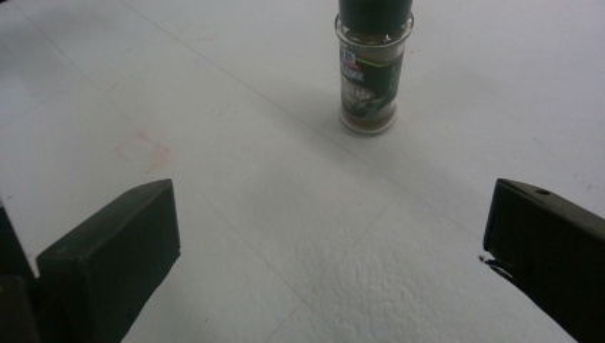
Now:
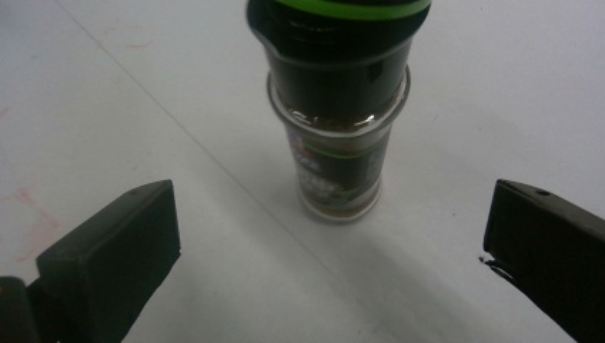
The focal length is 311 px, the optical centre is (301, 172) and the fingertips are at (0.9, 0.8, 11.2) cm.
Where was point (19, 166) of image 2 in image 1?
[133, 117]
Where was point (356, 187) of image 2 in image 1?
[383, 97]
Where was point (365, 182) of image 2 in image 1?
[389, 92]
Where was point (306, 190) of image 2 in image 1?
[348, 107]
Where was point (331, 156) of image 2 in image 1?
[371, 65]
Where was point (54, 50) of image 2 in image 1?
[143, 45]
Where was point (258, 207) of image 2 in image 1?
[312, 131]
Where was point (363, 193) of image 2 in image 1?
[387, 104]
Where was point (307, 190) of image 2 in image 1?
[350, 107]
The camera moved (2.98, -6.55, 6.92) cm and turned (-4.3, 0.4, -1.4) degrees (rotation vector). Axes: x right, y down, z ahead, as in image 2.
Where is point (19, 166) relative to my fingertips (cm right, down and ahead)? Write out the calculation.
Match in image 1: (133, 117)
Lens distortion: small
With the camera's turn undone = (133, 117) rotated by (4.3, -0.4, 1.4) degrees = (129, 88)
Parallax in x = 129 - 19 = 110 px
Pixels from centre = 129 - 301 = -172 px
Depth = (focal length * move right - pixels from centre * move ahead) / parallax = (311 * 2.98 - (-172) * 6.92) / 110 = (926.78 - (-1190.24)) / 110 = 2117.02 / 110 = 19.2 cm
Right of the camera: about -17.6 cm
Down from the camera: about -0.4 cm
From the fingertips = (right, down, depth) - fingertips = (-17.6, -0.4, 19.2) - (0.9, 0.8, 11.2) = (-18.5, -1.2, 8.0) cm
If I closed now, would that point be between the fingertips? no
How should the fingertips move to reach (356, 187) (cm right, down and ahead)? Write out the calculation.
Match in image 1: (383, 97)
Lens distortion: small
With the camera's turn undone = (383, 97) rotated by (4.3, -0.4, 1.4) degrees = (385, 74)
Parallax in y = 74 - 187 = -113 px
Pixels from centre = 74 - 172 = -98 px
Depth = (focal length * move down - pixels from centre * move ahead) / parallax = (311 * (-6.55) - (-98) * 6.92) / (-113) = (-2037.05 - (-678.16)) / (-113) = -1358.89 / (-113) = 12.0 cm
Right of the camera = (x - centre x) * depth / focal length = (356 - 301) * 12.0 / 311 = 2.1 cm
Down from the camera = (y - centre y) * depth / focal length = (187 - 172) * 12.0 / 311 = 0.6 cm
From the fingertips = (right, down, depth) - fingertips = (2.1, 0.6, 12.0) - (0.9, 0.8, 11.2) = (1.2, -0.2, 0.8) cm
If I closed now, would that point be between the fingertips? maybe
